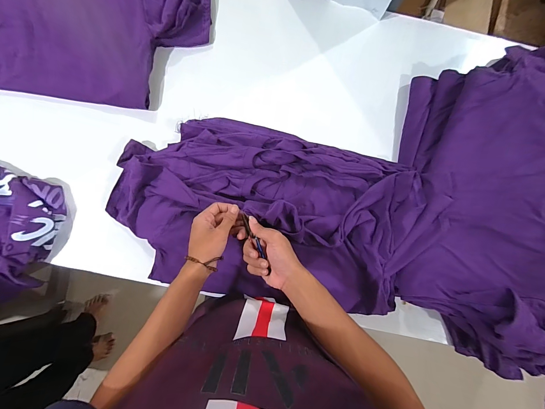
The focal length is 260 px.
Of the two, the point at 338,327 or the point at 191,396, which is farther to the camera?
the point at 338,327

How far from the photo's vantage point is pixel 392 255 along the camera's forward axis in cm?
54.3

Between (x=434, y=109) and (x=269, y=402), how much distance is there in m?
0.666

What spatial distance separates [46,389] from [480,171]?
1.773 meters

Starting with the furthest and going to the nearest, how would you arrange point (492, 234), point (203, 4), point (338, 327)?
point (203, 4), point (492, 234), point (338, 327)

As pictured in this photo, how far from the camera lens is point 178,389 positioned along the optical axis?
0.272 meters

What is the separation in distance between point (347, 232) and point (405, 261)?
13.7 cm

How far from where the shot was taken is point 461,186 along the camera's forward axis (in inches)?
21.77

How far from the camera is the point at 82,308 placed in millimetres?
1257

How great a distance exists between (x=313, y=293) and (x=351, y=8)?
70.6 cm

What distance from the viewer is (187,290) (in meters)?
0.409

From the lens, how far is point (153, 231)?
542 mm

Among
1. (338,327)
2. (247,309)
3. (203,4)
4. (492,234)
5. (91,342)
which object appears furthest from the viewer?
(91,342)

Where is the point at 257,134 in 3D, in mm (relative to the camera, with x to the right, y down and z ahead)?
(-35, -158, 587)

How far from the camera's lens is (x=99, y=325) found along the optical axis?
4.225 feet

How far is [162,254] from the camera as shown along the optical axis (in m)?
0.541

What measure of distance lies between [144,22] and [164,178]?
13.98 inches

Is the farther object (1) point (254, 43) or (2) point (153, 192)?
(1) point (254, 43)

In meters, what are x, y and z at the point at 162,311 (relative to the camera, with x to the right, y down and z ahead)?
(-0.166, 0.162, 0.391)

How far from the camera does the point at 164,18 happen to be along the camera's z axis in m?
0.581

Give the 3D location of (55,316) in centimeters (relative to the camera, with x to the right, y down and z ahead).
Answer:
(-99.4, 51.5, 118.3)

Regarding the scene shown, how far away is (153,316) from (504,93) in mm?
810

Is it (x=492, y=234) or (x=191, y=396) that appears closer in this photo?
(x=191, y=396)
